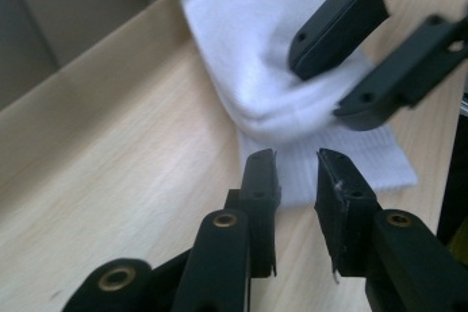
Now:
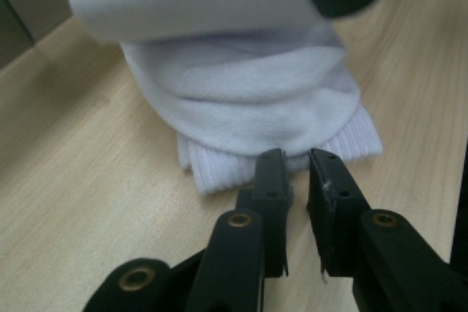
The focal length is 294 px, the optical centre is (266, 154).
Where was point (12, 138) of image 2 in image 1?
[137, 67]
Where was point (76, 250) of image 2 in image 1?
[185, 143]
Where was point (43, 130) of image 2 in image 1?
[157, 64]
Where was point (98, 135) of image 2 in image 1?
[194, 72]
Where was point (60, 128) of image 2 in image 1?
[168, 65]
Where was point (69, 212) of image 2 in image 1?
[178, 119]
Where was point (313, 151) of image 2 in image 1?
on the gripper
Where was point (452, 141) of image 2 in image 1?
[449, 105]
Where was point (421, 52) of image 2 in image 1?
hidden
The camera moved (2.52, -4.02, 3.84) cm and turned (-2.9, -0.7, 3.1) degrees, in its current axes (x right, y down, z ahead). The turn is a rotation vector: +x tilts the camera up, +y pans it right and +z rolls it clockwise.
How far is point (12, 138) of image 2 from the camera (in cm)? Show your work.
Same point in image 1: (137, 67)
Lens distortion: small
Without the rotation = (137, 67) rotated by (2.9, 0.7, -3.1) degrees = (134, 58)
Shift in x = 134 - 12 = 122 px
Pixels from centre = 134 - 266 = -132 px
Depth = (focal length * move right - pixels from centre * move ahead) / shift = (294 * 2.52 - (-132) * 3.84) / 122 = (740.88 - (-506.88)) / 122 = 1247.76 / 122 = 10.2 cm
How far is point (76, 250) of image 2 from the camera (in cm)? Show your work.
Same point in image 1: (185, 143)
Lens distortion: small
Without the rotation = (185, 143) rotated by (2.9, 0.7, -3.1) degrees = (188, 132)
Shift in y = 132 - 250 = -118 px
Pixels from centre = 132 - 154 = -22 px
Depth = (focal length * move down - pixels from centre * move ahead) / shift = (294 * (-4.02) - (-22) * 3.84) / (-118) = (-1181.88 - (-84.48)) / (-118) = -1097.4 / (-118) = 9.3 cm
